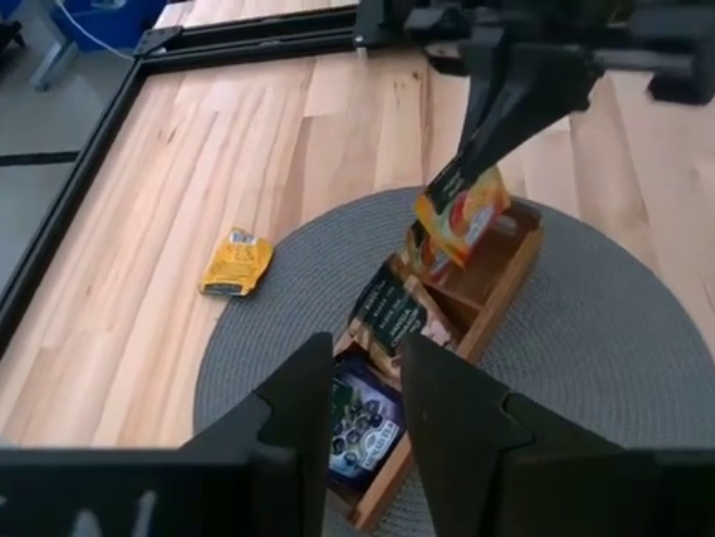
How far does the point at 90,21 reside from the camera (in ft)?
7.729

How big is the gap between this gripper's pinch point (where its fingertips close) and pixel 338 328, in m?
0.289

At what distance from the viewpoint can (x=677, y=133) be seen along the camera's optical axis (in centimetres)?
45.7

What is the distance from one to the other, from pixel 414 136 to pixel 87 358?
0.386 metres

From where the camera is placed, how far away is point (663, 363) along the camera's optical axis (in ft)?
1.131

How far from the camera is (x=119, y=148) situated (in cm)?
58.4

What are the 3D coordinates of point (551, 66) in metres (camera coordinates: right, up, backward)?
(0.104, 0.109, -0.267)

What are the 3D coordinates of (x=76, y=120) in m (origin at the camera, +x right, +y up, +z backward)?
(-1.331, 0.703, -2.190)

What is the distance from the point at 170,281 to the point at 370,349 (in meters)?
0.241

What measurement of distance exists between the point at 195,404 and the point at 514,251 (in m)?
0.275

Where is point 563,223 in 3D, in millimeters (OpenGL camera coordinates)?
(174, 38, -420)

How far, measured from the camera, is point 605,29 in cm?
25.3

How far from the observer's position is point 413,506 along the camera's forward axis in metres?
0.316

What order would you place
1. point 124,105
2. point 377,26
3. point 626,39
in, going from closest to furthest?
point 626,39 → point 377,26 → point 124,105

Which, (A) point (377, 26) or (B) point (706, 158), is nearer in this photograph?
(B) point (706, 158)

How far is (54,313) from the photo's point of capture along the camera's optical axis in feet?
1.494

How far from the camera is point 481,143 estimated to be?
287 millimetres

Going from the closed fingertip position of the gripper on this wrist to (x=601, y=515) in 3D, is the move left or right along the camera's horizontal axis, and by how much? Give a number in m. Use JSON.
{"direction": "right", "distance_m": 0.018}

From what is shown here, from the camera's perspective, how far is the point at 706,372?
0.338 metres

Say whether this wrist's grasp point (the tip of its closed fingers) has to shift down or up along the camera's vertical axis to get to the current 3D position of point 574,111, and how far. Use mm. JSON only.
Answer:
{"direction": "up", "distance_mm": 113}

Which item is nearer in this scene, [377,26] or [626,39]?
[626,39]

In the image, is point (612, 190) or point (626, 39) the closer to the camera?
point (626, 39)

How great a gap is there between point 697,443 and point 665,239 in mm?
160

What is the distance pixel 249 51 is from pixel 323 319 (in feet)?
1.366

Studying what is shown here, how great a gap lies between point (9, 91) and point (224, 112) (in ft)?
8.610

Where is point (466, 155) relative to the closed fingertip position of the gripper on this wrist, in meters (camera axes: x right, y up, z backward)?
(0.062, 0.087, -0.182)

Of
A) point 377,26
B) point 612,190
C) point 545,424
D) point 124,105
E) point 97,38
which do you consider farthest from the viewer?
point 97,38
